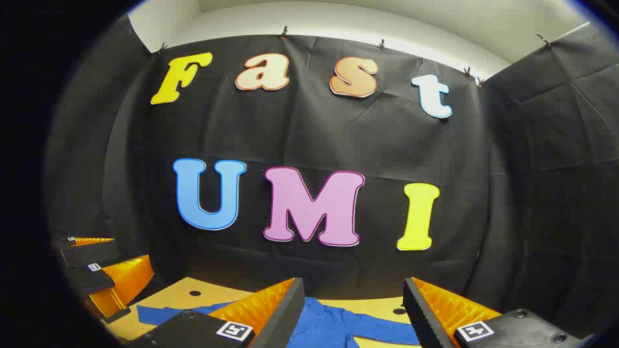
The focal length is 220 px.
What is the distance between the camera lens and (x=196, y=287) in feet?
2.328

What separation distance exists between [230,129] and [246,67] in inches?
14.06

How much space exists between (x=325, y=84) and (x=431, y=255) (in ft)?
3.175

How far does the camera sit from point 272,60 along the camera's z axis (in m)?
0.844

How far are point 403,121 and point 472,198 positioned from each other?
1.741 feet

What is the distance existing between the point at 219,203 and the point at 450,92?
124.6cm

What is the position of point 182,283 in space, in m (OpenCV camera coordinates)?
(-0.617, 0.539, 0.709)

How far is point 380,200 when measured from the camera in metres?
0.773

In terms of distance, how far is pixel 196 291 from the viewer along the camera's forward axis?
68.2cm

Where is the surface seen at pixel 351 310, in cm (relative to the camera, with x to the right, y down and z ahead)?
(14.5, 62.0, 66.7)

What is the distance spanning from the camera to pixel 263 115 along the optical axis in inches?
32.67

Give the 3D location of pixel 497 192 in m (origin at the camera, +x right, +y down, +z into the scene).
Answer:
(0.891, 0.086, 0.705)

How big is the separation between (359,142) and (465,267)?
2.856 feet

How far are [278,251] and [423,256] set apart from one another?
2.051ft

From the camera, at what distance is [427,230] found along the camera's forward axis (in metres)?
0.761

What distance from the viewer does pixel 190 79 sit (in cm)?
78.7

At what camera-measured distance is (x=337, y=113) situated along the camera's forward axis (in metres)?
0.802

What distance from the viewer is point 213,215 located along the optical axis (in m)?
0.787
